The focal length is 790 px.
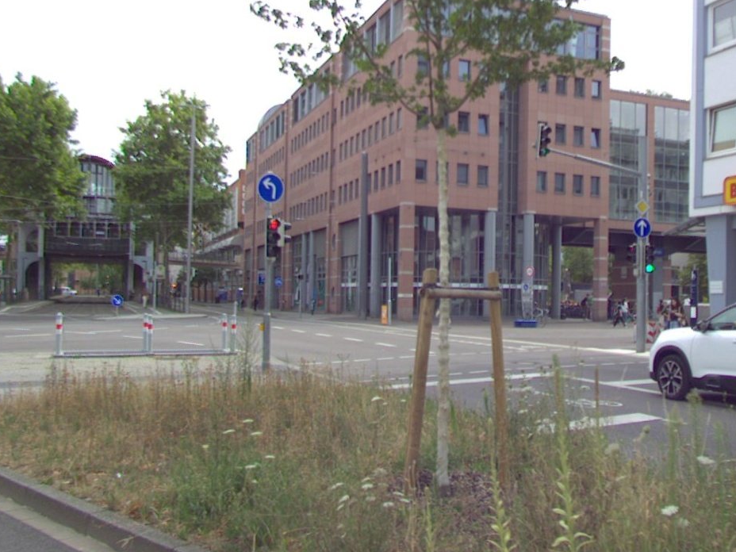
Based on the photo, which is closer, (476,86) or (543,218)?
(476,86)

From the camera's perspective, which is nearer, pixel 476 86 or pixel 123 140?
pixel 476 86

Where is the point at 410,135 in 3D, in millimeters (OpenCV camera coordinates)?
(2640, -8195, 47336)

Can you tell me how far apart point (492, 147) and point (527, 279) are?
8.47 meters

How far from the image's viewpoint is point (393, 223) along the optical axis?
56147 mm

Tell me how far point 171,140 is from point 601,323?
36.9 metres

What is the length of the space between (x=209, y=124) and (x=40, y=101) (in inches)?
671

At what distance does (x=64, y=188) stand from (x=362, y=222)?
75.8ft

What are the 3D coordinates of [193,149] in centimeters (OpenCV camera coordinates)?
(-1429, -1019, 6742)

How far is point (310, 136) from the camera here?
70.0 meters

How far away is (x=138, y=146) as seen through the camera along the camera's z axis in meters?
65.1

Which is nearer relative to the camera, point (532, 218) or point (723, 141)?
point (723, 141)

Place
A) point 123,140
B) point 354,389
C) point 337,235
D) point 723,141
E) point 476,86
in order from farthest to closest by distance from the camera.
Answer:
point 123,140 → point 337,235 → point 723,141 → point 354,389 → point 476,86

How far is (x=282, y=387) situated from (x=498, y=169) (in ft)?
136

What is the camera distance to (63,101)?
5445cm

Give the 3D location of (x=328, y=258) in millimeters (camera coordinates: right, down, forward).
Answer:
(-2927, -1368, 62981)

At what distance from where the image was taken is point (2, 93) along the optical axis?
52488mm

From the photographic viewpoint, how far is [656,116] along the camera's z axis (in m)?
59.9

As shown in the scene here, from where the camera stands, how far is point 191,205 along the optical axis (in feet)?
183

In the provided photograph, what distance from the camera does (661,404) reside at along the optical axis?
11227 millimetres

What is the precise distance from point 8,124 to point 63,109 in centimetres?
375

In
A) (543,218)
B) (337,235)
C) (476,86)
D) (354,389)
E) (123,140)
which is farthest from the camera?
(123,140)

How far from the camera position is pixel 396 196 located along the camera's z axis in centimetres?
4853
